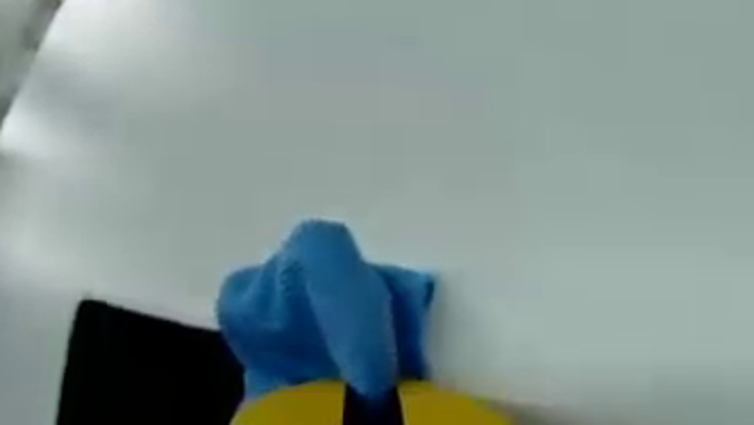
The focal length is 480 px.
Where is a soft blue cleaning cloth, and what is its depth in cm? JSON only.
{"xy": [312, 314], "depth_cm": 11.2}
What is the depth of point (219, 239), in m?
0.204
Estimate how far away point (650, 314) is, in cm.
10.0
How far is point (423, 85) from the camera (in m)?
0.174
